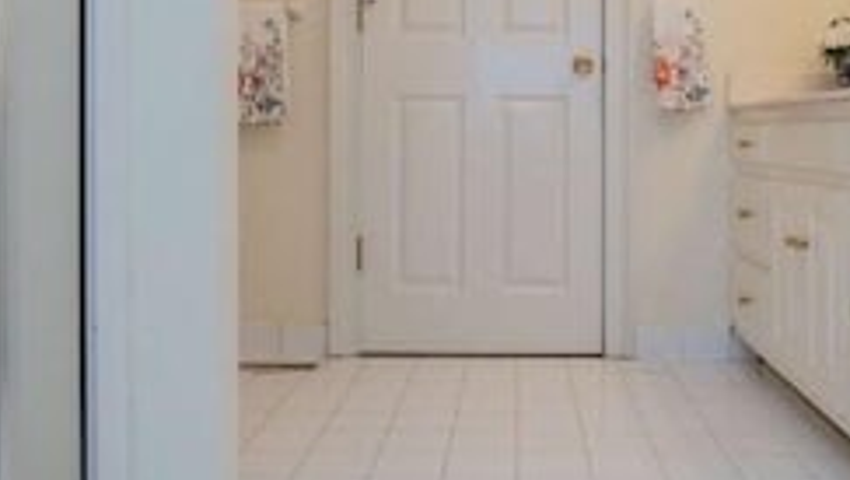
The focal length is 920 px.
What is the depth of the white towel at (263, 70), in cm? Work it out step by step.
Opposite edges: (263, 0), (263, 125)
True size ≈ 40.1 cm
Apparent size = 125 - 0 = 125 px
Depth = focal length × true size / apparent size = 920 × 40.1 / 125 = 295.1 cm
